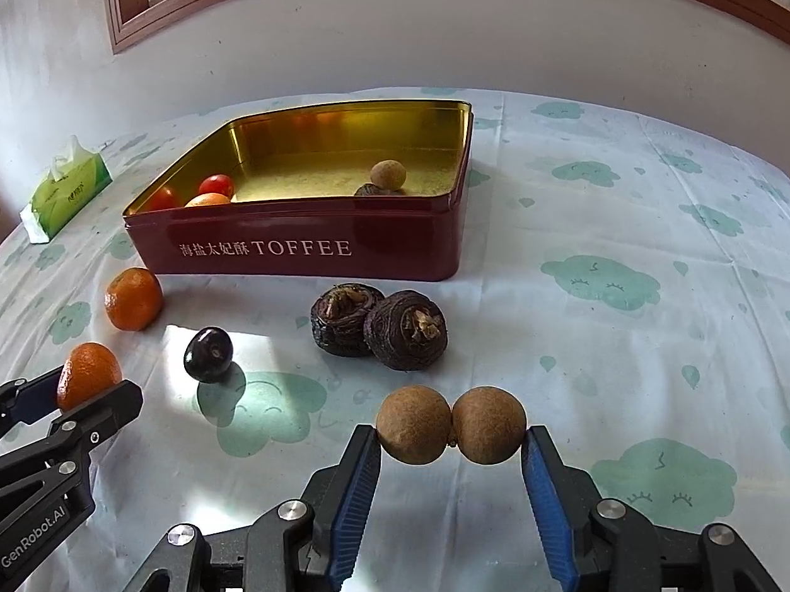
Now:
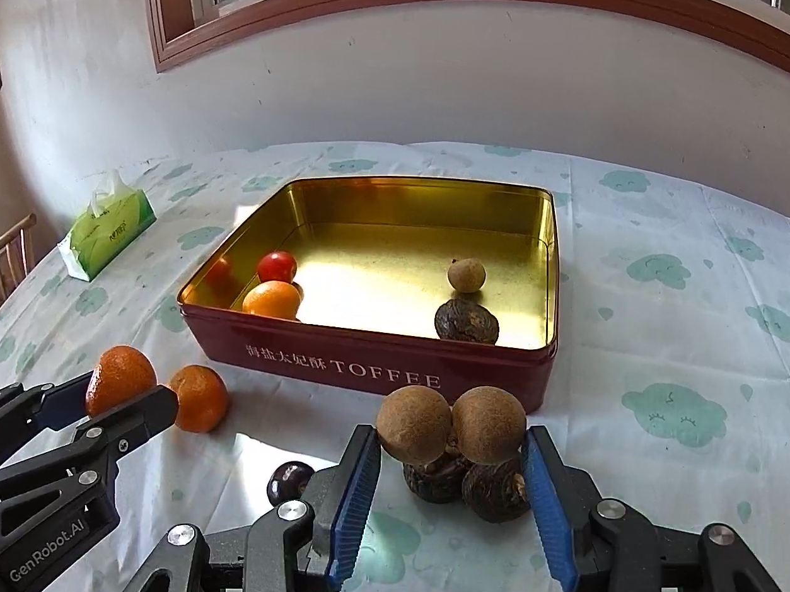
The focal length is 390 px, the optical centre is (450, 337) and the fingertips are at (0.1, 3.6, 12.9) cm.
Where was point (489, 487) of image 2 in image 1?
[388, 321]
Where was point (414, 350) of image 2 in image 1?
[325, 217]
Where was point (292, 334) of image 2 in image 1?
[218, 219]
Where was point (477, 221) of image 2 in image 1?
[403, 140]
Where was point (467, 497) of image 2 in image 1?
[368, 338]
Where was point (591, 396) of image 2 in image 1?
[508, 264]
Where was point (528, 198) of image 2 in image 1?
[449, 112]
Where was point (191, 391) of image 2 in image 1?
[127, 285]
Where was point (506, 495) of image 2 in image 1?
[405, 330]
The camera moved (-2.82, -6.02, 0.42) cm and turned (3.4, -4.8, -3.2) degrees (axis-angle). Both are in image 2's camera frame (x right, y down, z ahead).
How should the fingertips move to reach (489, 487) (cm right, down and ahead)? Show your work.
In image 1: (388, 321)
Lens distortion: small
Corrected for the turn = (388, 321) rotated by (-3.4, 4.8, 3.2) degrees = (422, 342)
Shift in y = 342 - 487 = -145 px
Pixels from centre = 342 - 337 = 5 px
Depth = (focal length * move down - pixels from centre * move ahead) / shift = (390 * (-6.02) - 5 * 0.42) / (-145) = (-2347.8 - 2.1) / (-145) = -2349.9 / (-145) = 16.2 cm
Right of the camera: about 1.7 cm
Down from the camera: about 6.6 cm
Offset = (right, down, depth) - fingertips = (1.7, 6.6, 16.2) - (0.1, 3.6, 12.9) = (1.6, 3.0, 3.3) cm
Between the fingers? no
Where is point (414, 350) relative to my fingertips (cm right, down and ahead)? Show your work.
In image 1: (325, 217)
Lens distortion: too large to triangulate
Depth by eye: about 18.4 cm
Right of the camera = (x - centre x) * depth / focal length = (414 - 450) * 18.4 / 390 = -1.7 cm
Down from the camera = (y - centre y) * depth / focal length = (350 - 337) * 18.4 / 390 = 0.6 cm
Offset = (right, down, depth) - fingertips = (-1.7, 0.6, 18.4) - (0.1, 3.6, 12.9) = (-1.8, -3.0, 5.5) cm
Between the fingers? no
